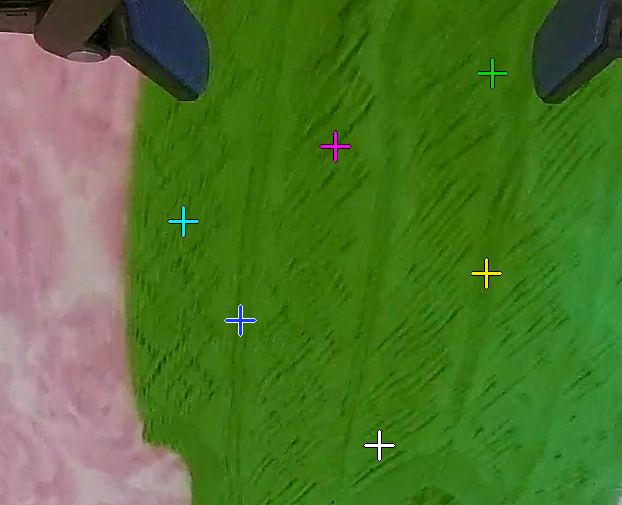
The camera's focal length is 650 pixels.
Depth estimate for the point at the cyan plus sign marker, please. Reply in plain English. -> In camera coordinates, the point at the cyan plus sign marker has a depth of 14 inches.
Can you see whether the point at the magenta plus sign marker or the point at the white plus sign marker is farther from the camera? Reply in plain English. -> For the point at the magenta plus sign marker versus the point at the white plus sign marker, the deeper object is the point at the white plus sign marker.
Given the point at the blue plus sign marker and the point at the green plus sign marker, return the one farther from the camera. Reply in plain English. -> Of the point at the blue plus sign marker and the point at the green plus sign marker, the one farther from the camera is the point at the blue plus sign marker.
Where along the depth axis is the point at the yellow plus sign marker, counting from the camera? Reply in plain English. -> Seen from the camera, the point at the yellow plus sign marker lies at a depth of 15 inches.
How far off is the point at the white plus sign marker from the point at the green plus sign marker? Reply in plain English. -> Measured point to point, the point at the green plus sign marker and the point at the white plus sign marker are 10 inches apart.
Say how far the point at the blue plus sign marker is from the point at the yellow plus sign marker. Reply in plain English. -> The point at the blue plus sign marker and the point at the yellow plus sign marker are 6 inches apart.
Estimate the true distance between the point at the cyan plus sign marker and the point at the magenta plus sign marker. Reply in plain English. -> distance from the point at the cyan plus sign marker to the point at the magenta plus sign marker is roughly 4 inches
